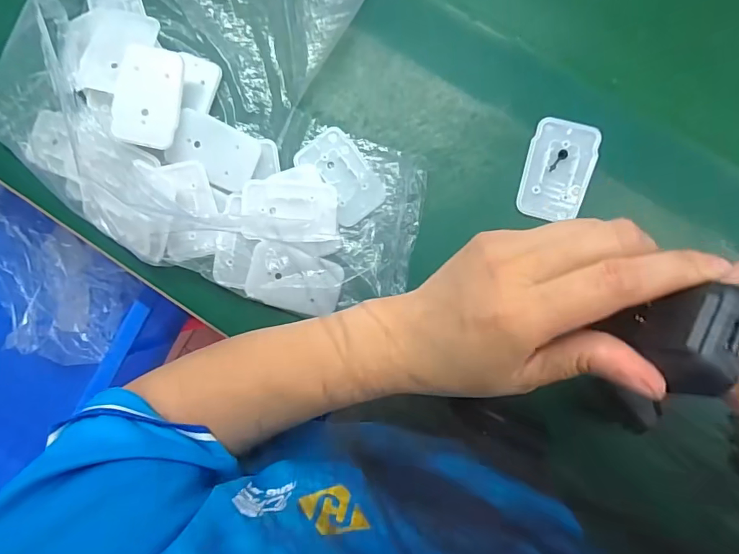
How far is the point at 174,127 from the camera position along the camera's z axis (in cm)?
33.2

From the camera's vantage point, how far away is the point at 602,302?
16.8 cm

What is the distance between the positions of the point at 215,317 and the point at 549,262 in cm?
25.3

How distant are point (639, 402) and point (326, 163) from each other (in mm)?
263

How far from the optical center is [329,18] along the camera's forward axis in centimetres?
34.9

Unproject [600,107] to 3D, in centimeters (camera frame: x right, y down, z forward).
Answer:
(16.1, -11.8, 33.2)

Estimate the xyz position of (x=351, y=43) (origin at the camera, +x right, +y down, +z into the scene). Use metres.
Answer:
(-0.014, -0.176, 0.349)

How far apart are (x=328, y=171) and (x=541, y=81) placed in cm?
16.2

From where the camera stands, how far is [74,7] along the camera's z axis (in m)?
0.35

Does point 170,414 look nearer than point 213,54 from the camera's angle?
Yes

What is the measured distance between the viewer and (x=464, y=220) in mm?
345

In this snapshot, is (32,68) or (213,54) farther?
(213,54)

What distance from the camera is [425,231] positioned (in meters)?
0.34

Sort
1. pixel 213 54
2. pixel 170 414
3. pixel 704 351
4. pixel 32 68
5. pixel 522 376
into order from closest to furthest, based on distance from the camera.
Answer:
1. pixel 704 351
2. pixel 522 376
3. pixel 170 414
4. pixel 32 68
5. pixel 213 54

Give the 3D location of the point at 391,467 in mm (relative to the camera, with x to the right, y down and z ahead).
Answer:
(12, 106, 255)

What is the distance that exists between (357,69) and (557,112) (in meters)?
0.15

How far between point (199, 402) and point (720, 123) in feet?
2.47

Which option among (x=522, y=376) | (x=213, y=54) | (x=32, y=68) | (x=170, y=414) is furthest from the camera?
(x=213, y=54)

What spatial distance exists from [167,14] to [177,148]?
4.30 inches

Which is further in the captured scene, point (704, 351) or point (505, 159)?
point (505, 159)

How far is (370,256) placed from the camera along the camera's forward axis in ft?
1.11

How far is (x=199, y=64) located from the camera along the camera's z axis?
34.6 centimetres

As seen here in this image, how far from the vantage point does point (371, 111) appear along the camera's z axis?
348 mm
